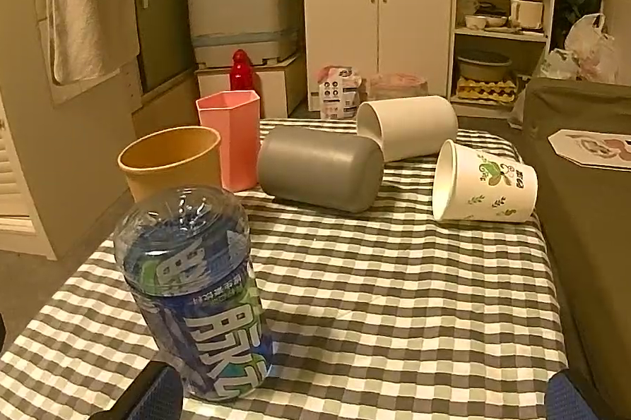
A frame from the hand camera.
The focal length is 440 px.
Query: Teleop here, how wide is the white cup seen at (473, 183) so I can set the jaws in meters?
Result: Maybe 0.057 m.
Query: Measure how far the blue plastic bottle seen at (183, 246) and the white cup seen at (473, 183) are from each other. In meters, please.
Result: Best guess: 0.240 m.
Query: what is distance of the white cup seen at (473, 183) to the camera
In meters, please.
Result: That's 0.346 m.
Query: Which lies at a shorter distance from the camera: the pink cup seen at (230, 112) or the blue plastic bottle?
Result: The blue plastic bottle is closer.
